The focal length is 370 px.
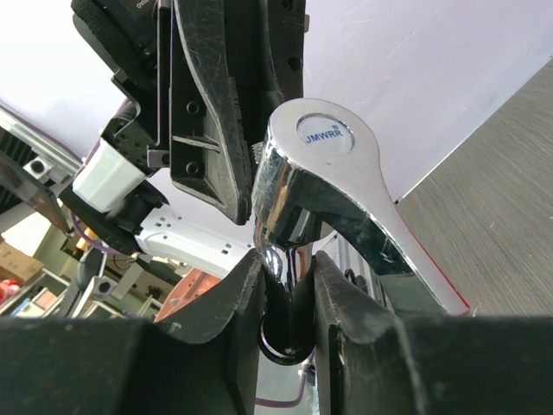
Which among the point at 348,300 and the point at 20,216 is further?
the point at 20,216

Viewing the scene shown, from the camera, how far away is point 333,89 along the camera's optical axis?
2.193 ft

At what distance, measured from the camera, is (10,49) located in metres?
0.710

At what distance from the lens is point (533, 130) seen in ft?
1.511

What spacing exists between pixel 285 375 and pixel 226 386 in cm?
57.8

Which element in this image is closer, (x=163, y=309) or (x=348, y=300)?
(x=348, y=300)

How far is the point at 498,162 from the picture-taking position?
48.2 cm

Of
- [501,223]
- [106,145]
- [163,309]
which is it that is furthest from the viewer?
[163,309]

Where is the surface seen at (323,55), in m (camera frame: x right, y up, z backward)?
(0.082, 0.262, -0.644)

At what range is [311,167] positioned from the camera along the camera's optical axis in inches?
3.34

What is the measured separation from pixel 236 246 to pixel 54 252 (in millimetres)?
4281

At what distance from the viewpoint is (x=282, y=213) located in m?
0.099

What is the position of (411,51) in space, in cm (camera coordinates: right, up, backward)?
(22.9, 26.4, -62.3)

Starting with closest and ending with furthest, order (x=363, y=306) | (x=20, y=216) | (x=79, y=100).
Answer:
(x=363, y=306), (x=79, y=100), (x=20, y=216)

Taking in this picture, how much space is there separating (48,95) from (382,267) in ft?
2.755

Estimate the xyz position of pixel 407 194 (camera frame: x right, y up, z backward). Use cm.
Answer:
(23.0, 2.2, -64.5)

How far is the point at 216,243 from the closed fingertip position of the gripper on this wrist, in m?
0.356

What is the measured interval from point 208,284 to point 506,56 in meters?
0.752

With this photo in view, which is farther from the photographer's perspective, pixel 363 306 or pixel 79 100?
pixel 79 100

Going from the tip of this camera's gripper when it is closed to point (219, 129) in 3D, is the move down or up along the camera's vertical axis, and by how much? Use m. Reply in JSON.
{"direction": "up", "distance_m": 0.050}

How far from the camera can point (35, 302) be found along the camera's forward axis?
3761 mm

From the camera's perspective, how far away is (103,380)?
0.113 feet

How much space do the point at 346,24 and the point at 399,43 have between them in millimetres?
94

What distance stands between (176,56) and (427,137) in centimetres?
60.6

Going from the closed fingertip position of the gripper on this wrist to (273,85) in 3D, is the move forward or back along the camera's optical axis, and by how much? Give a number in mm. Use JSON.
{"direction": "forward", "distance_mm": 28}

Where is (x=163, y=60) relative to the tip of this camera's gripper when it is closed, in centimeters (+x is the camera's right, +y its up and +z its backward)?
(-6.1, 9.4, -4.2)

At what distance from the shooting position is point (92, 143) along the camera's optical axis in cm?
77.7
